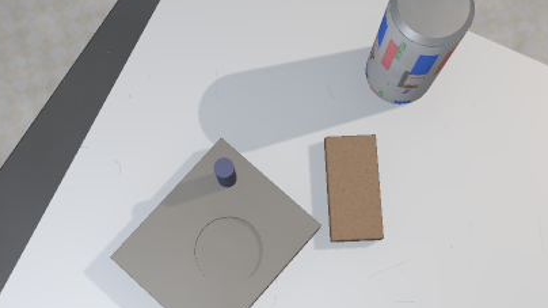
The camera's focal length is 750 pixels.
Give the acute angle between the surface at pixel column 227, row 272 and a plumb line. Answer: 90°.
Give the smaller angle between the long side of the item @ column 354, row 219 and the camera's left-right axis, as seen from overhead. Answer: 87°.
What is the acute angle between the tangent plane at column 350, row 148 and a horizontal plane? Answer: 0°.
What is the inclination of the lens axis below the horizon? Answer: 77°.
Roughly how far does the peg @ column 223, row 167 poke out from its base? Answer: 1.6 inches.
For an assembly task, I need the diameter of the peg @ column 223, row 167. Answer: 0.6 inches.
